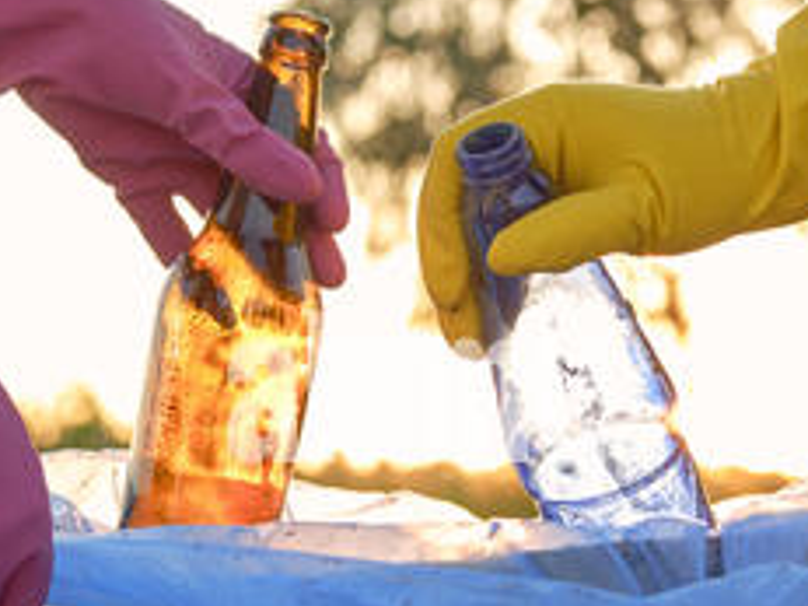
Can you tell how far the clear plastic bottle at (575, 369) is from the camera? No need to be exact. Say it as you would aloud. one hundred five centimetres
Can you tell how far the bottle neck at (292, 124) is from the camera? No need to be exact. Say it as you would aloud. one hundred six centimetres
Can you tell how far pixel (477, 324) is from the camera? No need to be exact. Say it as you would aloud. one hundred five centimetres
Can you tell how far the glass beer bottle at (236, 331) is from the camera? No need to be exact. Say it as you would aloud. one hundred seven centimetres
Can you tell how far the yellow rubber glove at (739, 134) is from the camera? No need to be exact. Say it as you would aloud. one hundred three centimetres
